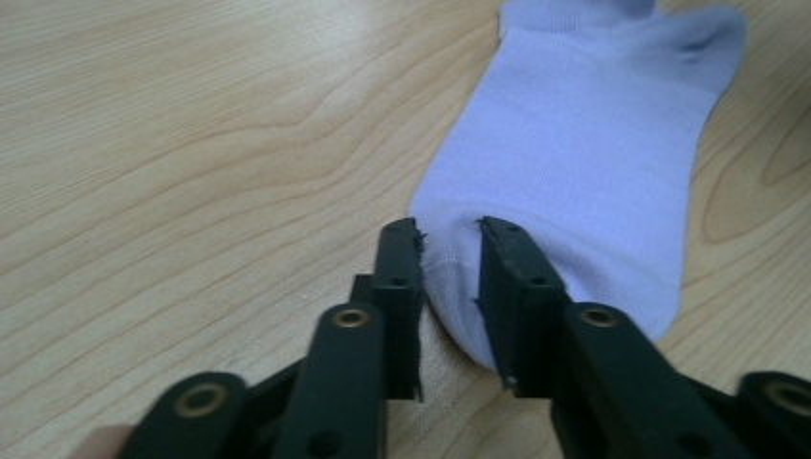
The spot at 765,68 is 0 cm above the table.
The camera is 11 cm above the table.
